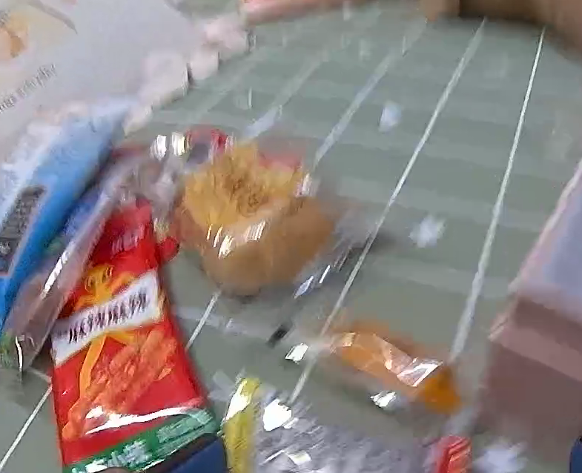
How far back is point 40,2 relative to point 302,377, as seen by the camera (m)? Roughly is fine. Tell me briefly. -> Just about 0.15 m.
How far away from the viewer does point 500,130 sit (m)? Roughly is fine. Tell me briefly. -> Looks like 0.29 m.
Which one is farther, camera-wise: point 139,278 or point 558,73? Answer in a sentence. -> Point 558,73 is the farther one.
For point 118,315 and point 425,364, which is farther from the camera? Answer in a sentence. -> Point 118,315 is further.
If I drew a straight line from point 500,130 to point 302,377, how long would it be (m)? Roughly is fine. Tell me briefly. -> About 0.19 m, straight-line.
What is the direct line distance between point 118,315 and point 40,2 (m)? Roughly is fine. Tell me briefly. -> About 0.26 m apart.
